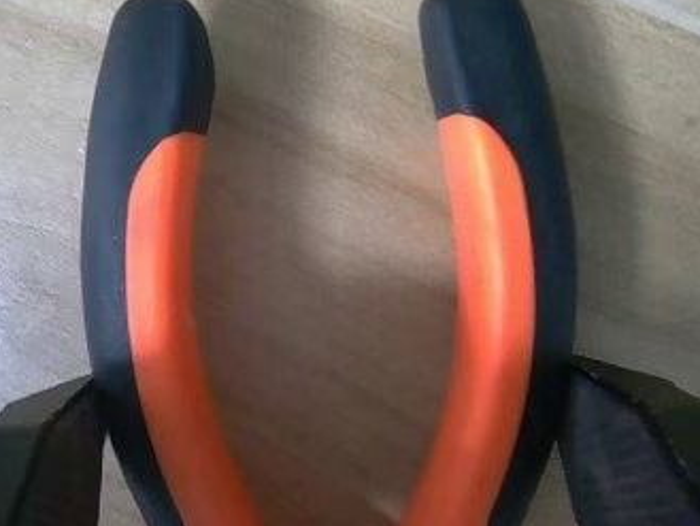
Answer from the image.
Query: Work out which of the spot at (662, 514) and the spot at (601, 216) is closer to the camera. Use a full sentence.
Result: In the depth comparison of the spot at (662, 514) and the spot at (601, 216), the closer one is the spot at (662, 514).
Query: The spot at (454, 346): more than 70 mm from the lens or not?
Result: Yes.
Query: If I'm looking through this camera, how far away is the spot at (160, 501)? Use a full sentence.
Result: The photo places the spot at (160, 501) at a depth of 93 mm.
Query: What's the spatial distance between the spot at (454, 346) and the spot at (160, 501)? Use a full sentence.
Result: The straight-line distance between the spot at (454, 346) and the spot at (160, 501) is 39 mm.
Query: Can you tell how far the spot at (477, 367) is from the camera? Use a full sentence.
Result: From the look of it, the spot at (477, 367) is 97 mm from the camera.
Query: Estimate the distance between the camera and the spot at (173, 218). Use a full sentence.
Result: The range from the camera to the spot at (173, 218) is 95 mm.
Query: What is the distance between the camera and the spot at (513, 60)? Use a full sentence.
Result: From where the picture was taken, the spot at (513, 60) is about 98 mm away.
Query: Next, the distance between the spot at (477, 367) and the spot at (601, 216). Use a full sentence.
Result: The segment joining the spot at (477, 367) and the spot at (601, 216) has a length of 28 mm.
